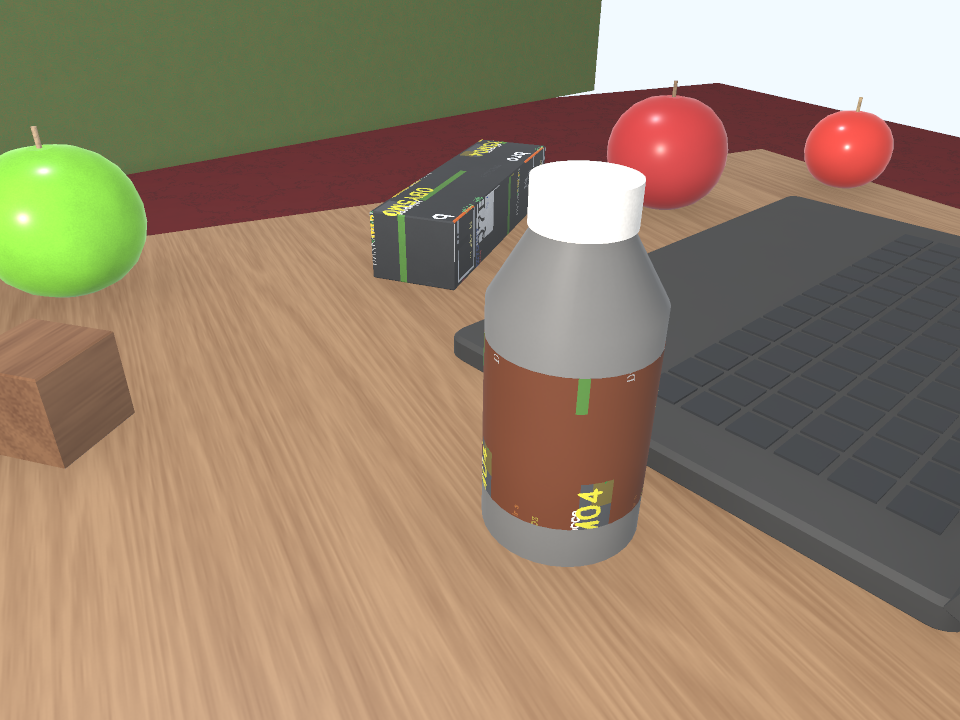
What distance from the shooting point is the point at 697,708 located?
0.604 feet

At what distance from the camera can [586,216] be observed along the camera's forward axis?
0.594 ft

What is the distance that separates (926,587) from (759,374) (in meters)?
0.11

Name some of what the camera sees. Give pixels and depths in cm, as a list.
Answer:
- bottle [572,369]: 19.0 cm

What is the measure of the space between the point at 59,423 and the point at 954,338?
14.45 inches

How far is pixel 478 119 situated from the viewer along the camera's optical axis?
4668mm

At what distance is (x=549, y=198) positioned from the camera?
0.600 feet

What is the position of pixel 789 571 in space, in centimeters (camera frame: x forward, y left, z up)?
(22.4, -9.4, -6.4)

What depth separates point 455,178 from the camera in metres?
0.45

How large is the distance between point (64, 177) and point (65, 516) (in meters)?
0.18

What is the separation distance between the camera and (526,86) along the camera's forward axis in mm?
5101

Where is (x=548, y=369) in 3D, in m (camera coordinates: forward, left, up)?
(0.192, -0.018, -0.002)

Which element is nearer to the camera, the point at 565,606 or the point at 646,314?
the point at 646,314

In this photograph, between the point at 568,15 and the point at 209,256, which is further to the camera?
the point at 568,15

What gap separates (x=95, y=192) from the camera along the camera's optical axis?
35.4 centimetres

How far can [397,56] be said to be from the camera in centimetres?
430.4

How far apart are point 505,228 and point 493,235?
0.077 feet

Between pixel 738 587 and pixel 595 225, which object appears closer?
pixel 595 225
